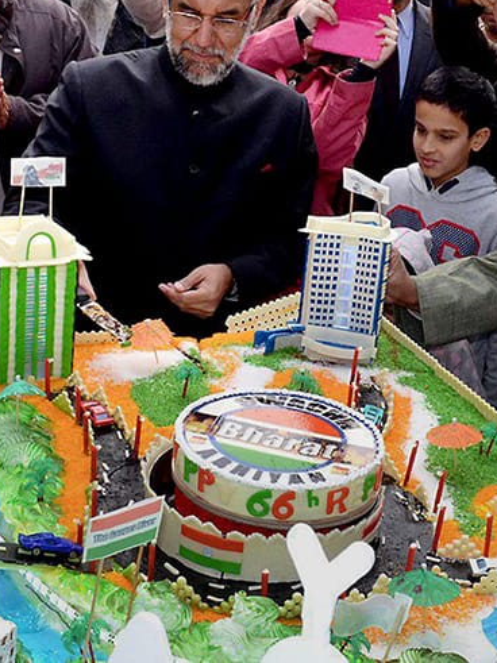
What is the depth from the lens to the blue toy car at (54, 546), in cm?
176.3
